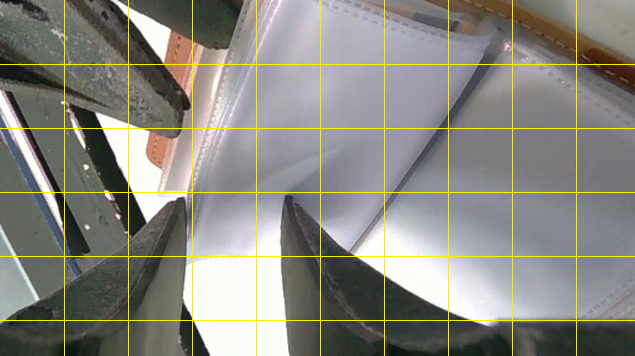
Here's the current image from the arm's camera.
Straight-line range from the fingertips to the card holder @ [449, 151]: 2.3 in.
